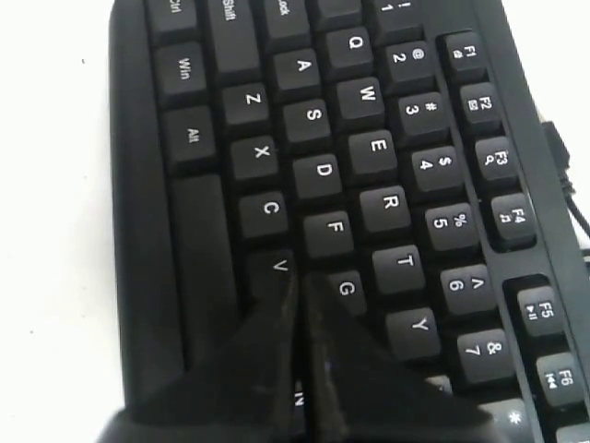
Prompt: I'm trying to aim at the keyboard @ (355, 140) — tell me the sideways and up/down shift.
Response: 1.8 cm to the right and 4.1 cm up to line up with the keyboard @ (355, 140).

Prompt: How far forward must the end effector still travel before its fingertips come level with the keyboard @ (355, 140)?
Response: 4.3 cm along the approach axis.

